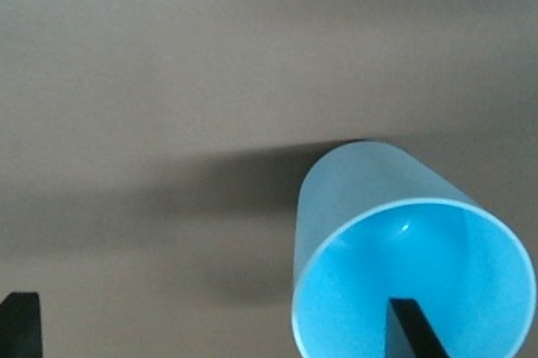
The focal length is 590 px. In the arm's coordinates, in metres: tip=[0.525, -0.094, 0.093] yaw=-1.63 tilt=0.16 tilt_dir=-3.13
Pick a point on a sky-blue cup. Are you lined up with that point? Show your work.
Sky-blue cup: at (386, 230)
Where the gripper would land: (225, 192)
Gap right in the picture: about 0.072 m
Gap up in the picture: about -0.020 m
Picture right, in the arm's axes = (cos(yaw), sin(yaw)) = (cos(-1.63), sin(-1.63)) = (-0.059, -0.998)
Picture up, in the arm's axes = (-sin(yaw), cos(yaw)) = (0.998, -0.059)
Move = gap right * picture right + gap up * picture up = 0.072 * (-0.059, -0.998) + (-0.020) * (0.998, -0.059) = (-0.024, -0.071) m
New position = tip + move = (0.525, -0.094) + (-0.024, -0.071) = (0.501, -0.165) m
Length of the move = sqrt((-0.024)^2 + (-0.071)^2) = 0.075 m
Lined up (within 0.02 m)? 0.075 >= 0.02, so no
